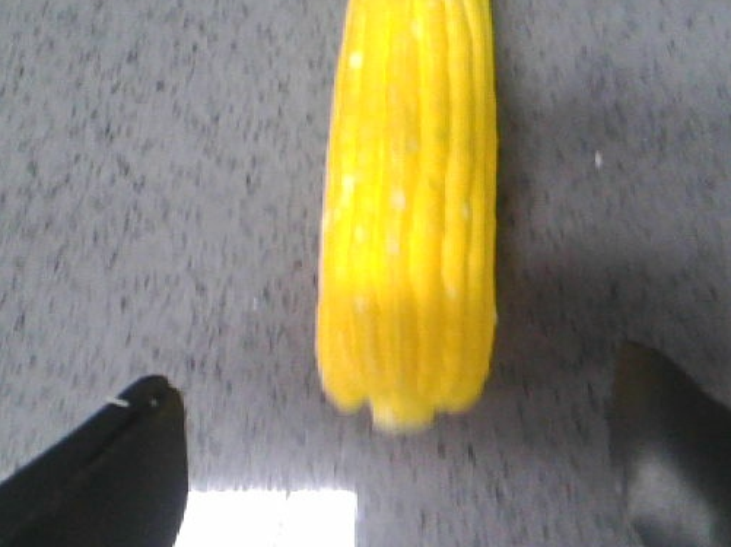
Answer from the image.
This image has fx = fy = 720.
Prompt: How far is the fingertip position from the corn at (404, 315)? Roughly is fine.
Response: Around 3 inches

